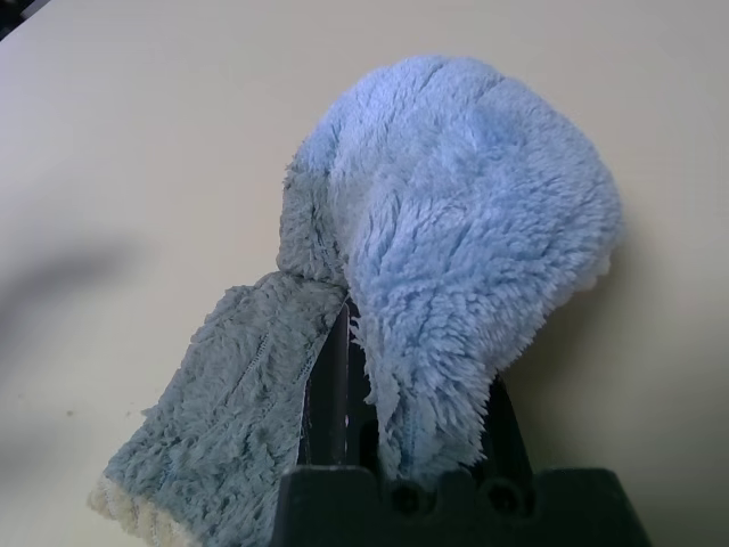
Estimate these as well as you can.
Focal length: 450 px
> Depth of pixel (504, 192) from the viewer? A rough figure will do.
approx. 81 mm
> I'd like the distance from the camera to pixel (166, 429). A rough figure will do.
approx. 101 mm
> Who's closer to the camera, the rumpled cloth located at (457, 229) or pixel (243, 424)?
the rumpled cloth located at (457, 229)
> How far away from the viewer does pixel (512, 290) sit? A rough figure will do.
approx. 77 mm
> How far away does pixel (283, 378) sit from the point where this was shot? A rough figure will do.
approx. 106 mm
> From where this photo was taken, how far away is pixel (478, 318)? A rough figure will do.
approx. 75 mm
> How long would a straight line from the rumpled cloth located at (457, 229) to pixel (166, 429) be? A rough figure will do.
approx. 78 mm
